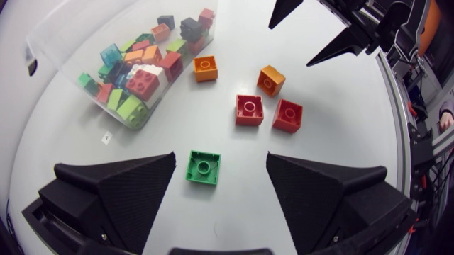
If you tore the picture into two strips with a vertical tear separating the green brick at x=133, y=110 from the orange brick at x=206, y=68, which strip would the green brick at x=133, y=110 be on, the left or right strip?
A: right
B: left
B
If the robot kept only the left half of the image, would the green brick at x=133, y=110 still be visible?
A: yes
B: no
A
Which side of the frame should the arm head for if it wants to touch the container at x=122, y=44: right or left?
A: right
B: left
B
